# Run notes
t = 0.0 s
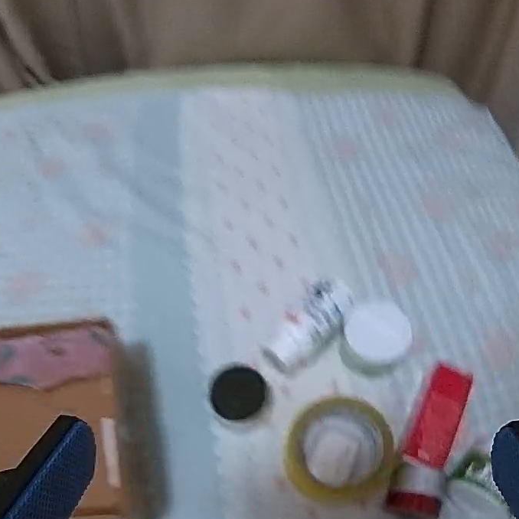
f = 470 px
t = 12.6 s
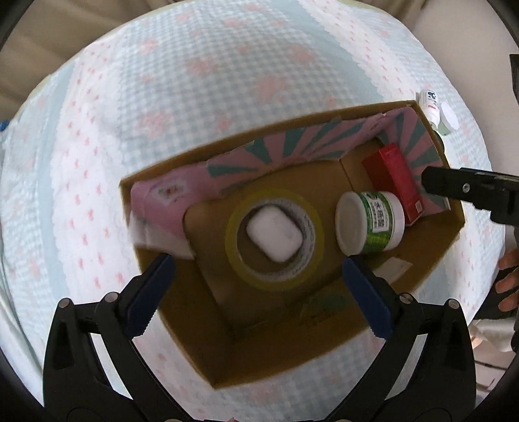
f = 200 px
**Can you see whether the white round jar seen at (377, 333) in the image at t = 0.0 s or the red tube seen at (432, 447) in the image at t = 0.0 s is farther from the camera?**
white round jar

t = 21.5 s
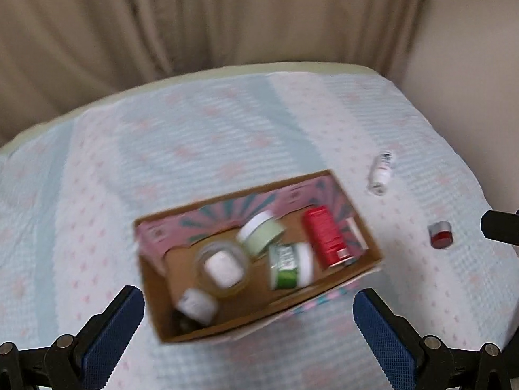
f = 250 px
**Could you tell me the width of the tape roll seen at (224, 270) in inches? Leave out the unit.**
3.4

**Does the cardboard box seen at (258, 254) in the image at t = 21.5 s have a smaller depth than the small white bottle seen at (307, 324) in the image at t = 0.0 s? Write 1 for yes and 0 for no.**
1

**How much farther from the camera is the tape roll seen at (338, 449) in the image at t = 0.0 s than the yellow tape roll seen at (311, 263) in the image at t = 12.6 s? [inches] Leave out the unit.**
9.9

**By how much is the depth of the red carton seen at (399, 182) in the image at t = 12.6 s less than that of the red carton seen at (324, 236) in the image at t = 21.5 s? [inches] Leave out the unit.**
7.7

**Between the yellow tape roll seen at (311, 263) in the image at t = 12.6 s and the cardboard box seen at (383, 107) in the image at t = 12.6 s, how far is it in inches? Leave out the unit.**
6.9

